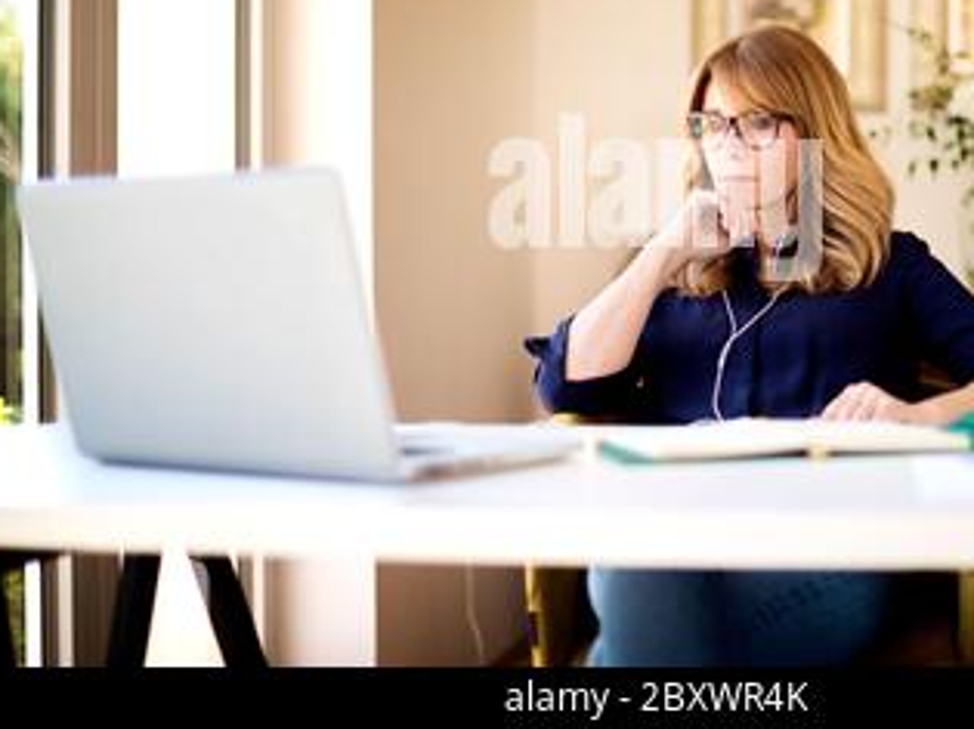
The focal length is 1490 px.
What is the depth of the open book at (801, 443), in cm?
124.1
